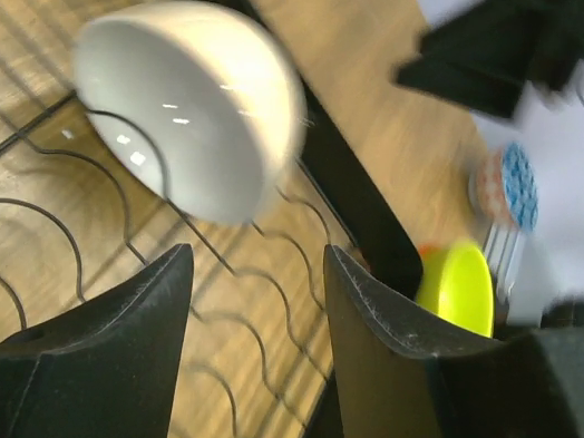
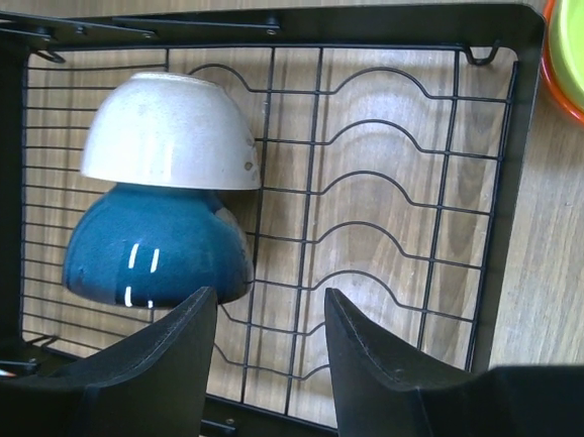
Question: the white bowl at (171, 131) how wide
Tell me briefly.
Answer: Somewhere near 0.095 m.

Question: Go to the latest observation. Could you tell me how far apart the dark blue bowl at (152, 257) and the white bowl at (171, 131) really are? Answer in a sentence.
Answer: That's roughly 0.070 m.

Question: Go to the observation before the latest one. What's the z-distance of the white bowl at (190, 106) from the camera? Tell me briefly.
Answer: Somewhere near 0.190 m.

